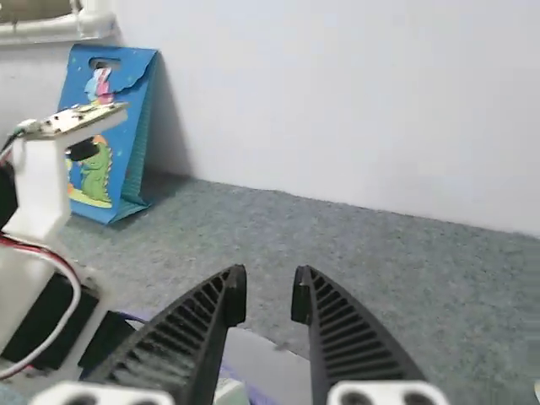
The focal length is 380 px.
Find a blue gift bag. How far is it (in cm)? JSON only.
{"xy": [105, 75], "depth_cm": 58.2}
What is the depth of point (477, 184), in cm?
45.7
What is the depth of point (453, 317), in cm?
36.6
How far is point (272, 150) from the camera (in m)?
0.579
